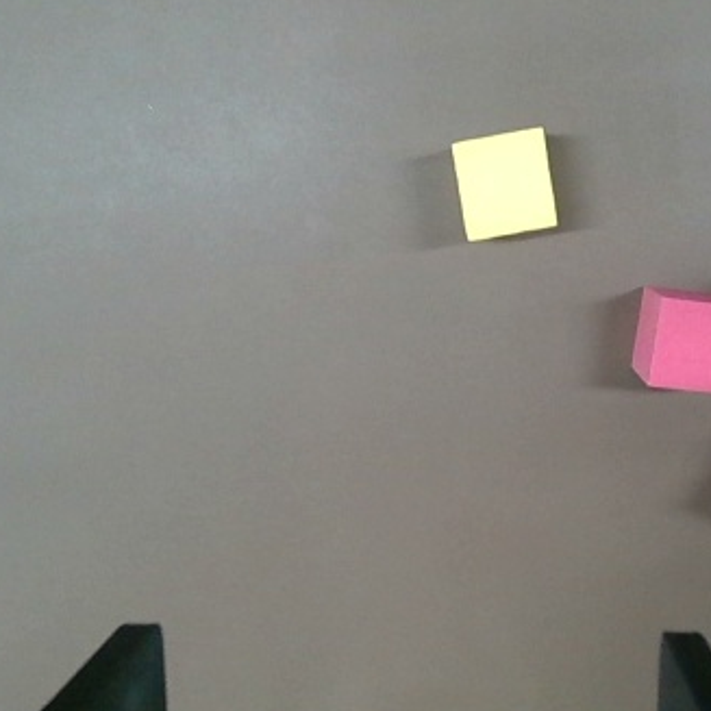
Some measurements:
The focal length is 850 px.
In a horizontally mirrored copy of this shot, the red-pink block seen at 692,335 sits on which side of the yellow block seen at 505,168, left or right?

left

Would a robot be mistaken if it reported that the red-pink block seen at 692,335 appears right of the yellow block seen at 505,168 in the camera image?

no

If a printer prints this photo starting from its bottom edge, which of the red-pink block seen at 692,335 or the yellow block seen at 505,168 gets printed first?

the red-pink block

